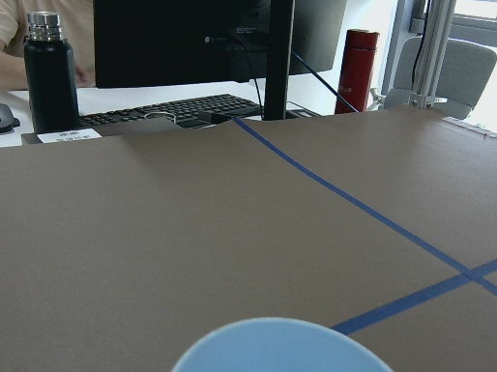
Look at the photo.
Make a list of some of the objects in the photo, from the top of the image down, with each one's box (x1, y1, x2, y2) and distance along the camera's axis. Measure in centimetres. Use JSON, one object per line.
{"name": "black thermos bottle", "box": [24, 12, 79, 133], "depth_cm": 65.6}
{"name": "red thermos bottle", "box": [335, 30, 379, 114], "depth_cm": 85.8}
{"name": "black keyboard", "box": [79, 94, 261, 128], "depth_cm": 84.7}

